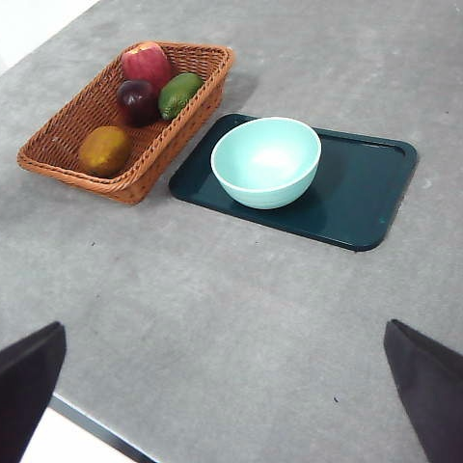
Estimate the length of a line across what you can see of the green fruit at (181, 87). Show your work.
Real size ≈ 7.4 cm
Edge pixels: (160, 113), (194, 73)
Size in pixels = √((194 − 160)² + (113 − 73)²) = 52 px
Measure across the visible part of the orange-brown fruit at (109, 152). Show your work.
Real size ≈ 5.8 cm
Edge pixels: (84, 140), (125, 161)
Size in pixels = √((125 − 84)² + (161 − 140)²) = 46 px
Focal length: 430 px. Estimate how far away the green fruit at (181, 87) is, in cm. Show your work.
Depth = focal length × real size / size in pixels = 430 × 7.4 / 52 = 61.2 cm
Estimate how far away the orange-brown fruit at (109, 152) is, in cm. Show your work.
Depth = focal length × real size / size in pixels = 430 × 5.8 / 46 = 54.2 cm
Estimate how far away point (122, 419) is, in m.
0.378
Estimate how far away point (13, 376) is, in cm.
9.8
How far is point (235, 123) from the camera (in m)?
0.604
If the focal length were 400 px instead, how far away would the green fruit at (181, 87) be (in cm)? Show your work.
Depth = focal length × real size / size in pixels = 400 × 7.4 / 52 = 56.9 cm
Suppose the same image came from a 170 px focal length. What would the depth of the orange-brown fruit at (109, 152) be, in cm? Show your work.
Depth = focal length × real size / size in pixels = 170 × 5.8 / 46 = 21.4 cm
